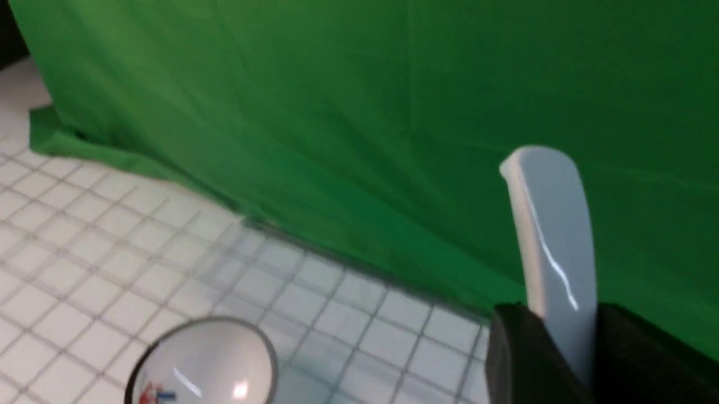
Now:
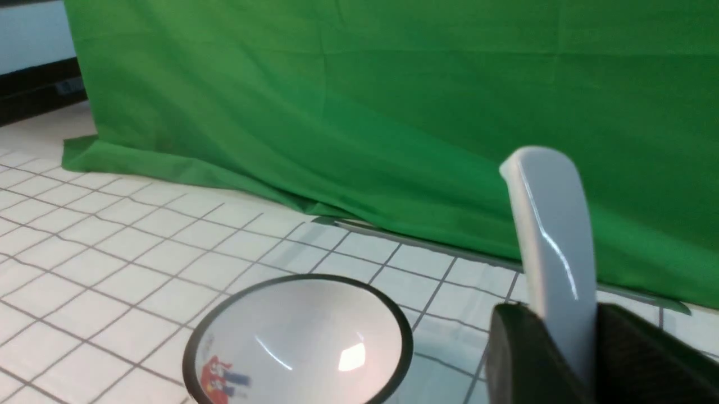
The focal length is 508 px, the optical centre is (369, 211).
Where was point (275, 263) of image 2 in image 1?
[206, 276]
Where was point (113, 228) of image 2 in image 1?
[78, 227]
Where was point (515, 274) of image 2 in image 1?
[385, 291]
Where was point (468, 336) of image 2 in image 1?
[336, 351]
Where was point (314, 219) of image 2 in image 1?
[241, 220]
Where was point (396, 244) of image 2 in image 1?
[302, 256]
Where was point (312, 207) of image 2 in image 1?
[242, 211]
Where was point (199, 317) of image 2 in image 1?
[143, 326]
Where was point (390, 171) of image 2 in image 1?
[299, 196]
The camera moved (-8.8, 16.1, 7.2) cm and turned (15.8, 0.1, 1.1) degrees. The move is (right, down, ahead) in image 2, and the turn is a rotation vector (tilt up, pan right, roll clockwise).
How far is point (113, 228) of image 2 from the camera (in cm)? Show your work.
Same point in image 1: (78, 227)
Lens distortion: small
With the camera's turn undone = (78, 227) rotated by (-15.8, -0.1, -1.1) degrees = (64, 378)
Parallax in y = 378 − 228 = 150 px
Pixels from centre = 378 − 211 = 167 px
Depth = (focal length × move down − pixels from centre × move ahead) / parallax = (508 × 16.1 − 167 × 7.2) / 150 = (8178.8 − 1202.4) / 150 = 6976.4 / 150 = 46.5 cm
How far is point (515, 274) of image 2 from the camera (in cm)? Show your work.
Same point in image 1: (385, 291)
Lens distortion: small
With the camera's turn undone = (385, 291) rotated by (-15.8, -0.1, -1.1) degrees = (389, 445)
Parallax in y = 445 − 274 = 171 px
Pixels from centre = 445 − 211 = 234 px
Depth = (focal length × move down − pixels from centre × move ahead) / parallax = (508 × 16.1 − 234 × 7.2) / 171 = (8178.8 − 1684.8) / 171 = 6494 / 171 = 38.0 cm
